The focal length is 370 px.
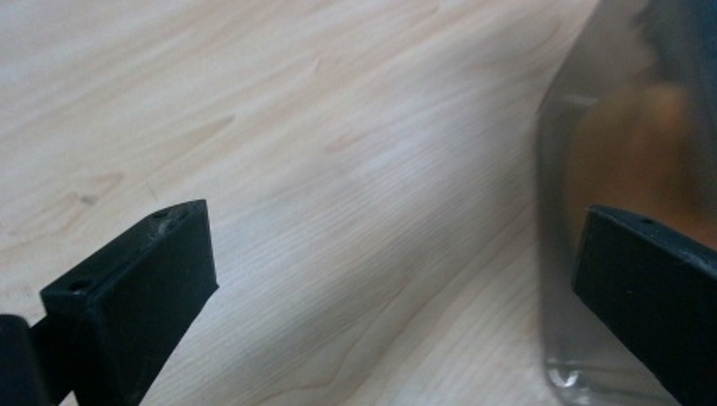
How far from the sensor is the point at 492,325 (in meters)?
0.189

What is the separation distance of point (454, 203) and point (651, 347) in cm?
14.7

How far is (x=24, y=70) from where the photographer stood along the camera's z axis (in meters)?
0.243

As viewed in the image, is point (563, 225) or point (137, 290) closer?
point (137, 290)

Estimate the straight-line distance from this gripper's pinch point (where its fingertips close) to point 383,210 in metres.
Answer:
0.098

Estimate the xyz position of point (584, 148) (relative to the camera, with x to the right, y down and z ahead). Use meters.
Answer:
(0.141, -0.035, 0.228)

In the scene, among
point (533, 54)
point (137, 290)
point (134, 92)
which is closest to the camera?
point (137, 290)

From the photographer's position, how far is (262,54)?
0.837 ft

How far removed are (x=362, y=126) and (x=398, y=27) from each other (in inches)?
3.63

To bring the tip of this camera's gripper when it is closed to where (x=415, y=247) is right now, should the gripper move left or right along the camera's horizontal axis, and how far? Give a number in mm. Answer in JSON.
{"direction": "right", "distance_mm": 22}

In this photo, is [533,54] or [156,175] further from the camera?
[533,54]

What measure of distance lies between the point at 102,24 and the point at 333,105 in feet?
0.596

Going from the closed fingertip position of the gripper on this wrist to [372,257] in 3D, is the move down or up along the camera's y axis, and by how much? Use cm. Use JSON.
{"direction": "down", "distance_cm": 2.2}

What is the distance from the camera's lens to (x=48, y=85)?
9.38 inches

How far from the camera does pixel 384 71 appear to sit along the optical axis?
253 mm

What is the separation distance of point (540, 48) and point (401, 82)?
0.364 feet

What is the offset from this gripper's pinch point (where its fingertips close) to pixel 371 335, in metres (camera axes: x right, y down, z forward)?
(-0.003, 0.059, 0.071)

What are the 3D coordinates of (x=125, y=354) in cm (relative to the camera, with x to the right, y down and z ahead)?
(-3.9, 2.5, 6.1)

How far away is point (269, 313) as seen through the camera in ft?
0.613

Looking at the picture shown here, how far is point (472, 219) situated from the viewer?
0.212 m

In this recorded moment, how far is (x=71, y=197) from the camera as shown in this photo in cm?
20.7

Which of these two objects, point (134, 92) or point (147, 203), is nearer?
point (147, 203)

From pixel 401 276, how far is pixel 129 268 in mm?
151

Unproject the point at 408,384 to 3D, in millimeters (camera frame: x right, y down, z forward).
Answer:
(24, 87, 176)

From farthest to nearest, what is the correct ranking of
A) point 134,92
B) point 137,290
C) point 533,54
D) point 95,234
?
point 533,54 → point 134,92 → point 95,234 → point 137,290

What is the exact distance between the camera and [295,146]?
0.743ft

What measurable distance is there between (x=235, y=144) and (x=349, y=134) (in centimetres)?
7.0
